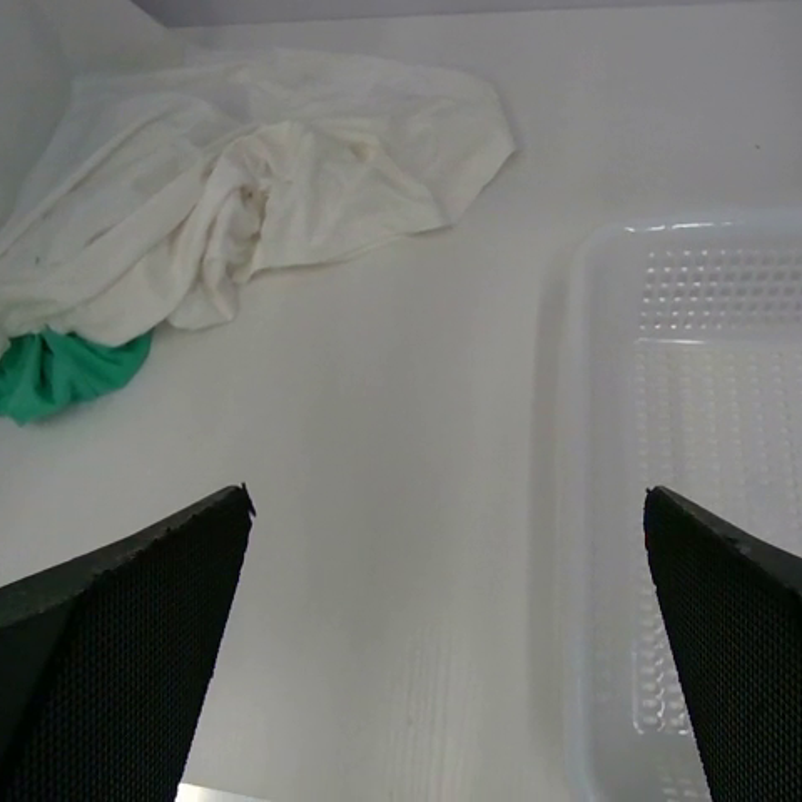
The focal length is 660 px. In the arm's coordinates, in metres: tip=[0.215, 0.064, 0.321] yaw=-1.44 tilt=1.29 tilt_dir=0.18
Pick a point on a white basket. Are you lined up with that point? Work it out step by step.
White basket: pixel (779, 366)
Where the gripper would land if lowered straight down: (518, 625)
Gap right in the image ≈ 0.196 m
Gap up in the image ≈ 0.176 m
Image right, in the arm's axes = (cos(yaw), sin(yaw)) = (cos(-1.44), sin(-1.44)) = (0.130, -0.991)
Image up, in the arm's axes = (-sin(yaw), cos(yaw)) = (0.991, 0.130)
Move = gap right × image right + gap up × image up = 0.196 × (0.130, -0.991) + 0.176 × (0.991, 0.130) = (0.200, -0.171) m
New position = tip + move = (0.215, 0.064) + (0.200, -0.171) = (0.415, -0.107) m
Distance to move = √(0.200² + (-0.171)²) = 0.263 m
Lined up (within 0.02 m)? 0.263 ≥ 0.02, so no
